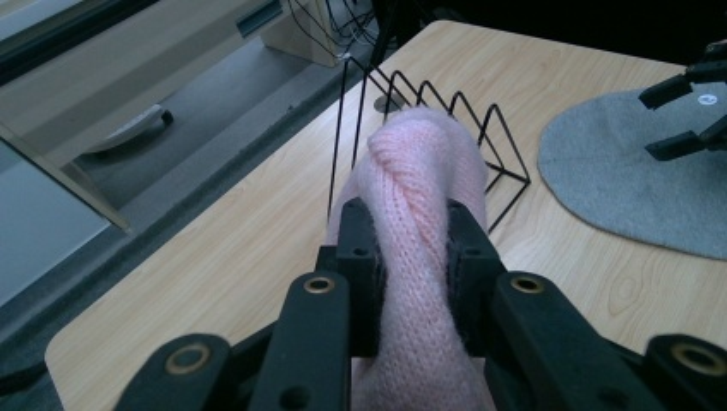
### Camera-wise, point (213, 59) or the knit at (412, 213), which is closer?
The nearer one is the knit at (412, 213).

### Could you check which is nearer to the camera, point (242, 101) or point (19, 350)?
The nearer one is point (19, 350).

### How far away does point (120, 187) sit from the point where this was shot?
Point (120, 187) sits about 155 cm away.

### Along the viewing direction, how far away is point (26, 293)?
Roughly 122 cm from the viewpoint.

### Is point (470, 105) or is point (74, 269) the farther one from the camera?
Looks like point (74, 269).

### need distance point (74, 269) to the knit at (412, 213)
About 159 cm apart.

